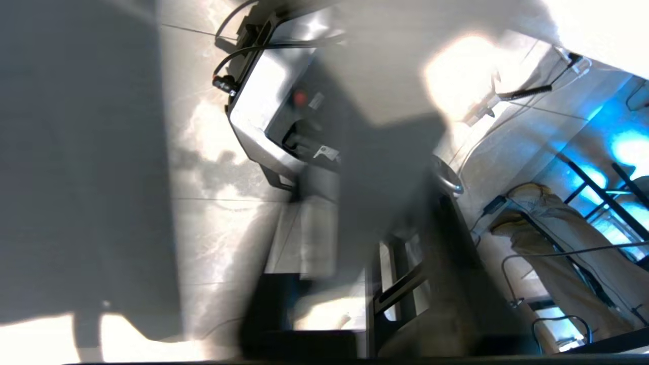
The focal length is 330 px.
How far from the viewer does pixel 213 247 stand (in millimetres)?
1274

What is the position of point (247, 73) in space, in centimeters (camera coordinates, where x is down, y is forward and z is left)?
(-21.7, 65.3, 14.7)

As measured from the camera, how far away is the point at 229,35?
75.7 centimetres

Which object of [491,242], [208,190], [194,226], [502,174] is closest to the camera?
[208,190]

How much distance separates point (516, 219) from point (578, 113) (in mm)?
645

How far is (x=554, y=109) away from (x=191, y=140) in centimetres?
128.3

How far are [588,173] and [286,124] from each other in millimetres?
1527

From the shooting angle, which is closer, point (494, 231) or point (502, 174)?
point (502, 174)

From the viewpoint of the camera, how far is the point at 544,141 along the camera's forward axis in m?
1.328

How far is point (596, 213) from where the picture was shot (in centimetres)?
159.2

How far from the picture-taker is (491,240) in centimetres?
175.0

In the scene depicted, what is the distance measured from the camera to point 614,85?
1.202 m

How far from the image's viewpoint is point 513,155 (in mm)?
1354

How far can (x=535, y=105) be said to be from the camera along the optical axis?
1.177 m

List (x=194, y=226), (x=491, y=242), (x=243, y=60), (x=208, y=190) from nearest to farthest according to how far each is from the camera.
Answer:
(x=243, y=60), (x=208, y=190), (x=194, y=226), (x=491, y=242)

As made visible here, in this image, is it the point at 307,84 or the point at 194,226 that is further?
the point at 194,226

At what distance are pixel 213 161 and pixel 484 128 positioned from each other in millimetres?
965

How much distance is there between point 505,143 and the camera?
4.226ft

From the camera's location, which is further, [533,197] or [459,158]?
[533,197]

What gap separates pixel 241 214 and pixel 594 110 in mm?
1413

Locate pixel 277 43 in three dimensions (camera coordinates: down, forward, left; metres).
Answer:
(-0.266, 0.627, 0.083)

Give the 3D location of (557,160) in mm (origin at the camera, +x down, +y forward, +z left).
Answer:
(-98, 1431, -1049)

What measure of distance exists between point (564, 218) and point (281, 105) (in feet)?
4.853
